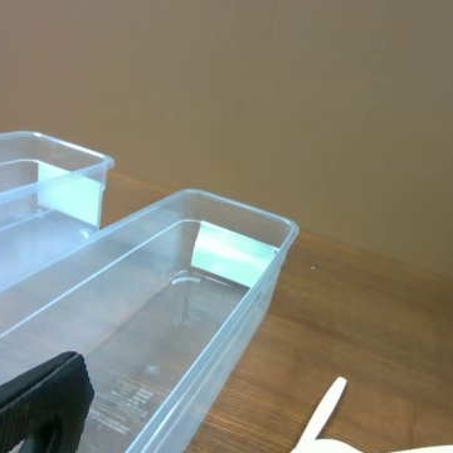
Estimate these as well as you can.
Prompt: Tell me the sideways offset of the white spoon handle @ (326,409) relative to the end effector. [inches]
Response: 1.2 inches right.

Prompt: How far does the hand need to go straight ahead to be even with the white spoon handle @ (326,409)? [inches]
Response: About 6.7 inches.

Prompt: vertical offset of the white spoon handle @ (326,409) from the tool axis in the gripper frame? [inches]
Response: 8.1 inches down.

